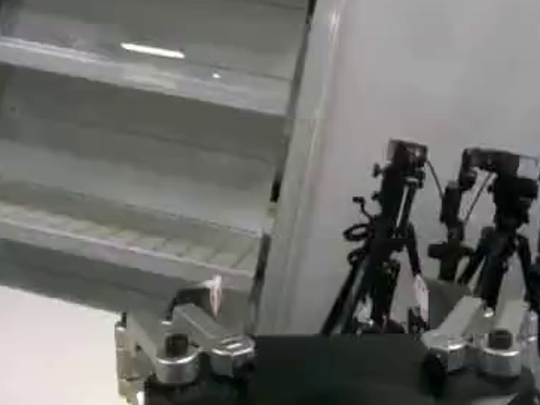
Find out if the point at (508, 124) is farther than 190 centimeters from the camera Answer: No
